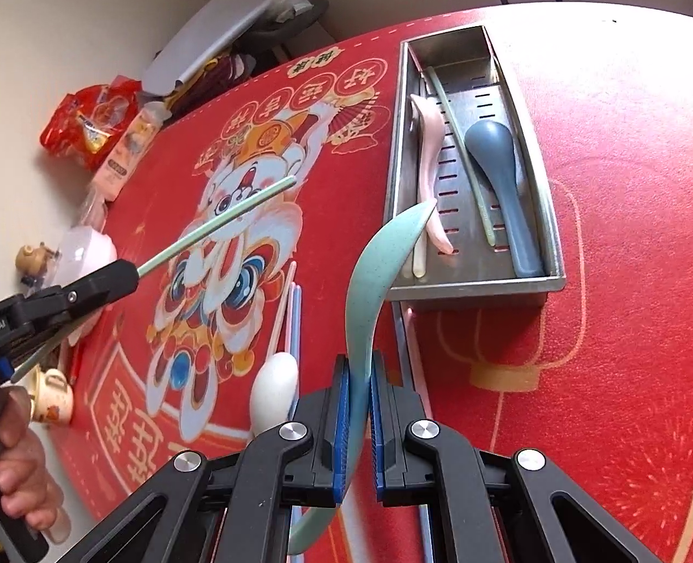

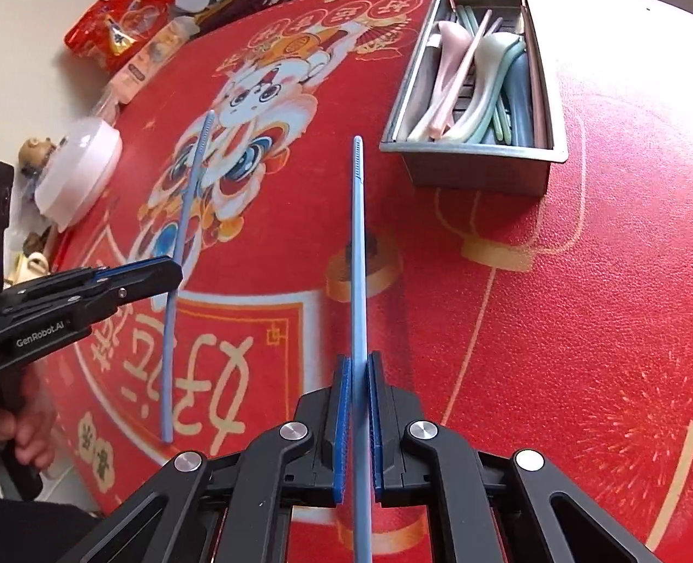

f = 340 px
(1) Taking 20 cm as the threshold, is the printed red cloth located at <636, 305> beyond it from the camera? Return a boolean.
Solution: False
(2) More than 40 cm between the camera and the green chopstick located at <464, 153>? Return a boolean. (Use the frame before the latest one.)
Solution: False
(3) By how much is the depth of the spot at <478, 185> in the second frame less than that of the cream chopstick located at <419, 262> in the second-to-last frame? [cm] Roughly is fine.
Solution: 3 cm
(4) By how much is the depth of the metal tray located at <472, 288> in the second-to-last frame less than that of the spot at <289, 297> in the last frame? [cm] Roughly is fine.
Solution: 5 cm
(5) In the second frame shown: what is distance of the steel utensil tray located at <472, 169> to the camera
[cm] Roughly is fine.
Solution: Approx. 16 cm
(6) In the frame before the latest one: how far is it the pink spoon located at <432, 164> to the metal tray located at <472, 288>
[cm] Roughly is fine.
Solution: Approx. 12 cm
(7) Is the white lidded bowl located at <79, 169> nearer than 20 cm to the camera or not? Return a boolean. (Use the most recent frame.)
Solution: False
